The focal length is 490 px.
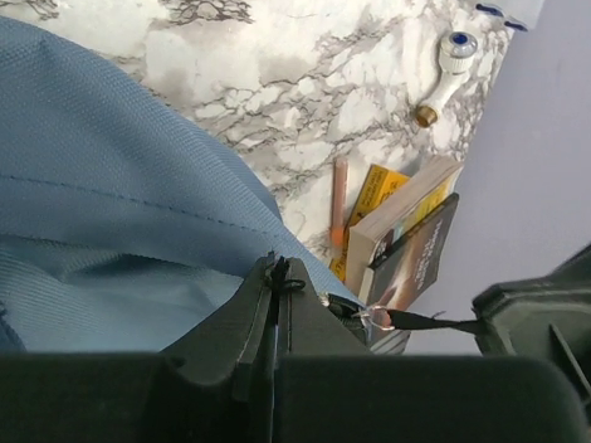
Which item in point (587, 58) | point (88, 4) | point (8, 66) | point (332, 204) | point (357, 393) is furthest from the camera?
point (587, 58)

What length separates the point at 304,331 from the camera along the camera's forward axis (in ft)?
0.293

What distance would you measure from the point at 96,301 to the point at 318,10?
247 mm

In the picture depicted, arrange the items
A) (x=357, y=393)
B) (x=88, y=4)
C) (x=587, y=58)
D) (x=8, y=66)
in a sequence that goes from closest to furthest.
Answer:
(x=357, y=393) → (x=8, y=66) → (x=88, y=4) → (x=587, y=58)

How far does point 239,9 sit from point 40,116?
152mm

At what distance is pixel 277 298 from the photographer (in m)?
0.113

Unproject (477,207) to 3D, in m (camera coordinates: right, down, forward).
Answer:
(0.300, -0.024, 0.806)

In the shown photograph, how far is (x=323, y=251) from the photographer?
512mm

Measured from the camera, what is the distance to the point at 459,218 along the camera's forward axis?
32.44 inches

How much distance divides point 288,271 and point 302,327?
39 mm

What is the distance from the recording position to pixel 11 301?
21.3 cm

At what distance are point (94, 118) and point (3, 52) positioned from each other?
0.123ft

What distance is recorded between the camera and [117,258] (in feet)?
0.736

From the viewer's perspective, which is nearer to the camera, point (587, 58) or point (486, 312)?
point (486, 312)

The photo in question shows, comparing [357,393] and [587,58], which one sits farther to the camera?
[587,58]

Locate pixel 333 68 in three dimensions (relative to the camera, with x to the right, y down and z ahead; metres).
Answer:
(0.031, -0.123, 0.391)

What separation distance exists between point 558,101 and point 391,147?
14.02 inches

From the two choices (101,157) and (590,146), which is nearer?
(101,157)

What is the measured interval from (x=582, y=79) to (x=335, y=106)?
0.493 m

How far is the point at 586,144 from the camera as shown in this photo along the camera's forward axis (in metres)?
0.708

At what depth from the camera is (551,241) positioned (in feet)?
2.459

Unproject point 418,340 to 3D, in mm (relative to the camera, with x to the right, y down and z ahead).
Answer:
(223, 215, 896)

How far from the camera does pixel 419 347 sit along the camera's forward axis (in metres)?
0.897
